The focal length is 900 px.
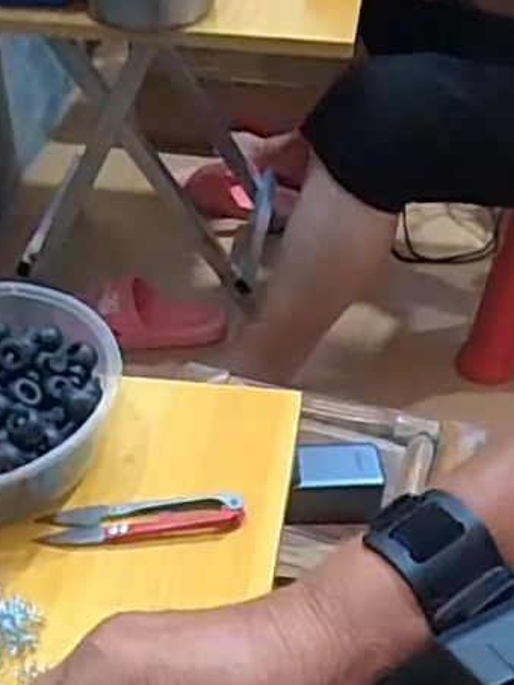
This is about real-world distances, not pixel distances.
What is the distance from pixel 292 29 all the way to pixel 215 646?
0.823 m

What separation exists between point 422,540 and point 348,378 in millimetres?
926

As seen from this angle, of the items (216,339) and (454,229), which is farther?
(454,229)

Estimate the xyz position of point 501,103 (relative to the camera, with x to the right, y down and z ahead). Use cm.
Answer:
(25.0, -24.1, 95.1)

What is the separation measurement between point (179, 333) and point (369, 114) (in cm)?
45.8

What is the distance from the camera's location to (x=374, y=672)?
11.68 inches

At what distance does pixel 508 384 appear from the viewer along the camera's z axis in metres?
1.229

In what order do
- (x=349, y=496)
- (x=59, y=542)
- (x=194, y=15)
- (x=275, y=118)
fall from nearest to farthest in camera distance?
(x=59, y=542) < (x=349, y=496) < (x=194, y=15) < (x=275, y=118)

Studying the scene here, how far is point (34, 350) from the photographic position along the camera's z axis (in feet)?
1.492

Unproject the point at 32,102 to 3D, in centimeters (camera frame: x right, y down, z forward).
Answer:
(-37.6, -39.7, 158.9)

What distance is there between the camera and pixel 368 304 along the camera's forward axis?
1333mm

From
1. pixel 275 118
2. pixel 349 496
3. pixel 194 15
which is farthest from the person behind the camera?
pixel 275 118

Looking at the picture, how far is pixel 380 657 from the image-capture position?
0.297m

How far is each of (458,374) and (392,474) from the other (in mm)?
443

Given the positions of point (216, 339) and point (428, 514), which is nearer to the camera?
point (428, 514)

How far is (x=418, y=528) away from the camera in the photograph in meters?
0.311

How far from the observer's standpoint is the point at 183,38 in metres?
0.870

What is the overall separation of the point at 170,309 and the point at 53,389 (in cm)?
85.1

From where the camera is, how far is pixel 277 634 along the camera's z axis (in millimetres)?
298

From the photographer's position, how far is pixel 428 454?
33.10 inches

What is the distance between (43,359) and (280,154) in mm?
1096

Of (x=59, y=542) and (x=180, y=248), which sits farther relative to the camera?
(x=180, y=248)

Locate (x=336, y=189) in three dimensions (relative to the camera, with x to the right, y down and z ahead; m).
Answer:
(0.083, -0.155, 0.956)
